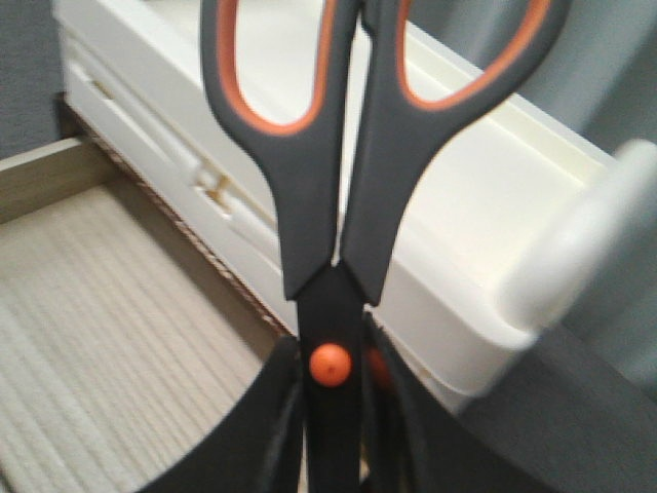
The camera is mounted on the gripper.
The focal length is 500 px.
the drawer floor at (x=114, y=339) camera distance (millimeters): 355
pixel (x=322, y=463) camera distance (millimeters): 112
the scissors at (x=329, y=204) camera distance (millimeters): 99
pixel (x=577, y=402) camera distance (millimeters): 601
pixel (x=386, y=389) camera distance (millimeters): 87
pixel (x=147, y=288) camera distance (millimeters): 390
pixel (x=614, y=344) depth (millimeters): 639
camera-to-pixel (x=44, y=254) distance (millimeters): 385
